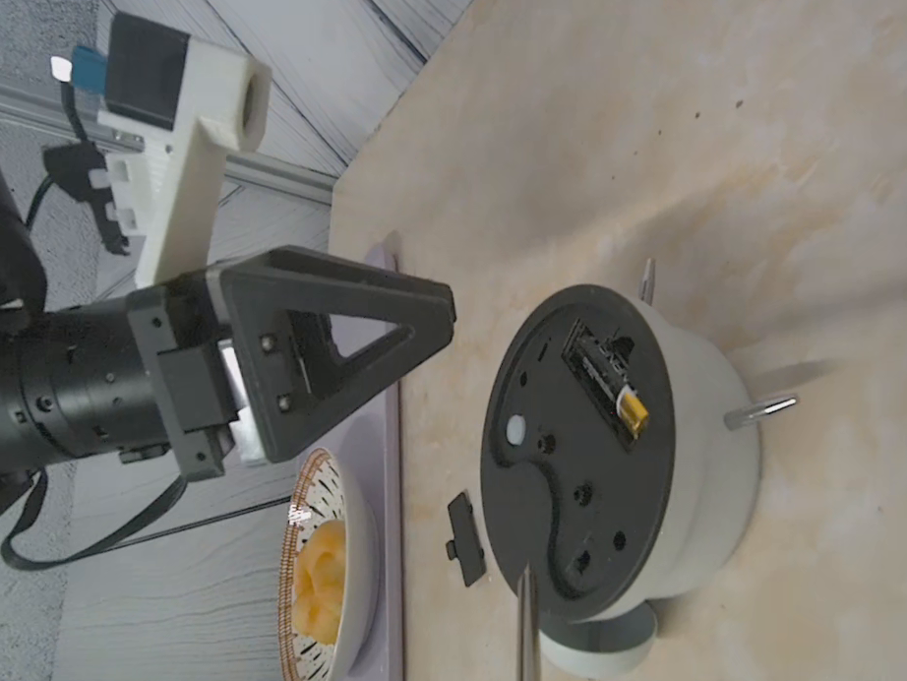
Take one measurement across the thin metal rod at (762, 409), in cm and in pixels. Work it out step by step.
Real size ≈ 2.7 cm
Edge pixels: (725, 422), (798, 398)
Size in the image = √((798 - 725)² + (422 - 398)²) = 77 px
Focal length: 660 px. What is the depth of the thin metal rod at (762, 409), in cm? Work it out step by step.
Distance = focal length × real size / size in the image = 660 × 2.7 / 77 = 23.1 cm
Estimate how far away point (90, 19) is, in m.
0.554
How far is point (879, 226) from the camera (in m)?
0.204
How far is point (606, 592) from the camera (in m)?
0.211
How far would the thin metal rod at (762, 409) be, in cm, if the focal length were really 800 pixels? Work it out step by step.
Distance = focal length × real size / size in the image = 800 × 2.7 / 77 = 28.1 cm
